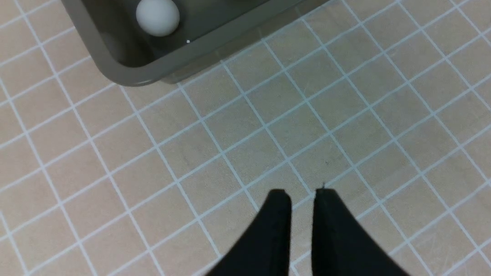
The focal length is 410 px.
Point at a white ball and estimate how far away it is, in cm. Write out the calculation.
Pixel: (156, 11)
Edge pixels: (136, 15), (179, 15)
Size in the image = 179 − 136 = 43 px
Real size ≈ 3.9 cm
Distance = focal length × real size / size in the image = 410 × 3.9 / 43 = 37.2 cm
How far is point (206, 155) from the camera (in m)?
0.385
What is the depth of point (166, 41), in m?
0.419
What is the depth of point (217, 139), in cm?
39.0
